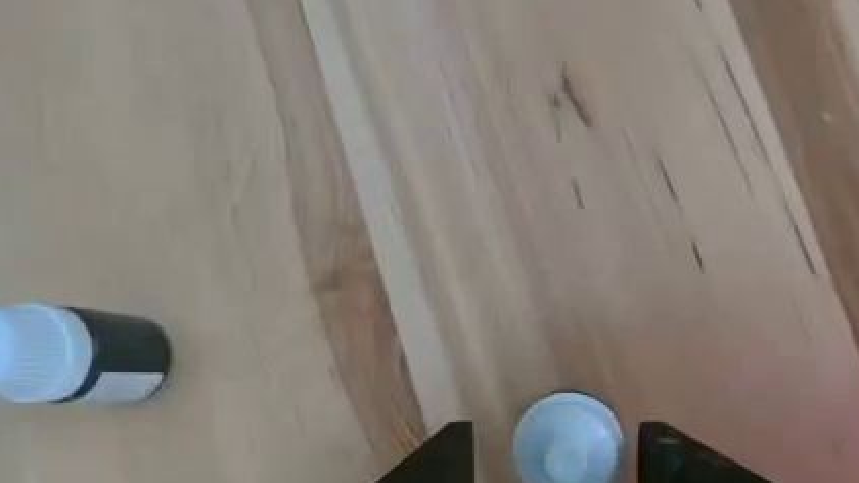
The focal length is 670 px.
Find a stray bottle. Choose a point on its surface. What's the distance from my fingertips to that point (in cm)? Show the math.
Where the fingertips would meet: pixel (566, 447), depth ≈ 10.9 cm
Stray bottle: pixel (35, 353), depth ≈ 11.2 cm
Ahead = object depth − fingertip depth = 11.2 − 10.9 = 0.3 cm
Right of the fingertips ≈ -9.0 cm
Down from the fingertips ≈ -1.5 cm
Total distance = √(ahead² + right² + down²) = √(0.3² + (-9.0)² + (-1.5)²) = 9.1 cm
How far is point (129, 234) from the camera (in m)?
0.151
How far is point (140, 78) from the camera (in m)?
0.154
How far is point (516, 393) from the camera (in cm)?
13.9
